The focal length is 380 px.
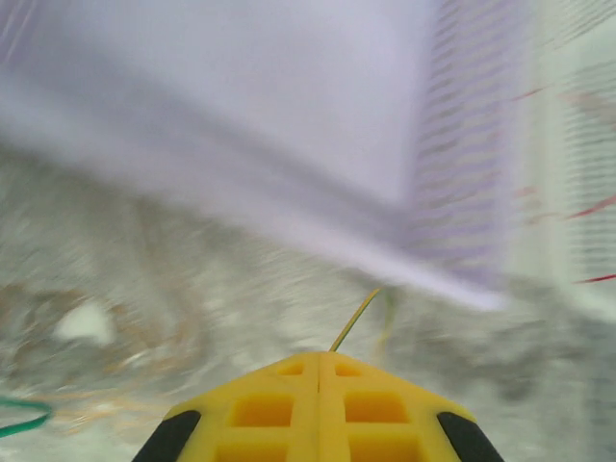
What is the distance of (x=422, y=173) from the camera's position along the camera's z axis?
0.282m

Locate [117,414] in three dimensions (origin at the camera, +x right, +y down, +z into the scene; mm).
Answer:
(-86, 81, 166)

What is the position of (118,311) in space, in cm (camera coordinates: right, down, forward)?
(-8.8, 3.6, 17.0)

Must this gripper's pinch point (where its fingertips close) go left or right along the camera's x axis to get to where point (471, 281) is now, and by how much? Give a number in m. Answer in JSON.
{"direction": "right", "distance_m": 0.093}

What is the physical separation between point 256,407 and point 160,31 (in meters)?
0.190

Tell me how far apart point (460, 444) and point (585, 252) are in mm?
452

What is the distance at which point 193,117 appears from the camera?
0.645 feet

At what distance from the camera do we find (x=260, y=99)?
0.727ft

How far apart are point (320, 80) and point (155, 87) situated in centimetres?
11.0

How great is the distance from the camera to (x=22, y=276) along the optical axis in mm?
150

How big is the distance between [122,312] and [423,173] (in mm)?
217

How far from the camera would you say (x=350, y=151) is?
0.261 m

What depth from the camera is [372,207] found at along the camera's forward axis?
0.885 ft

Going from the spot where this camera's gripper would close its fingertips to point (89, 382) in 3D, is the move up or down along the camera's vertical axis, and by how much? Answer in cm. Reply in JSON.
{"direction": "down", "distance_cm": 3.0}

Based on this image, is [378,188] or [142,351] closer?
[142,351]

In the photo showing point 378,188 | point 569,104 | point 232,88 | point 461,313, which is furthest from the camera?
point 569,104

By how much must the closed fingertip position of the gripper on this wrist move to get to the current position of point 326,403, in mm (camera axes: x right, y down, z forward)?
(1, -5, -27)

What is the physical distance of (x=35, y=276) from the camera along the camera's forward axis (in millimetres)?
153

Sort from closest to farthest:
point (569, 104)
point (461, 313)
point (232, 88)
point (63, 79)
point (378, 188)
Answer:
point (63, 79) → point (232, 88) → point (378, 188) → point (461, 313) → point (569, 104)

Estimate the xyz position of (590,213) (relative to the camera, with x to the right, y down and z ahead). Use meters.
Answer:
(0.310, -0.021, 0.416)

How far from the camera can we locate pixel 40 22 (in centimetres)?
15.6

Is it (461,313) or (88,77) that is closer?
(88,77)

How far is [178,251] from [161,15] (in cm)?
12.0

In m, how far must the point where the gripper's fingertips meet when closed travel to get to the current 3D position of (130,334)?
0.116

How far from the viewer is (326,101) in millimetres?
252

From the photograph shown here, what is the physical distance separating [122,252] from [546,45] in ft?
1.683

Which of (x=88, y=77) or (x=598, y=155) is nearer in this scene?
(x=88, y=77)
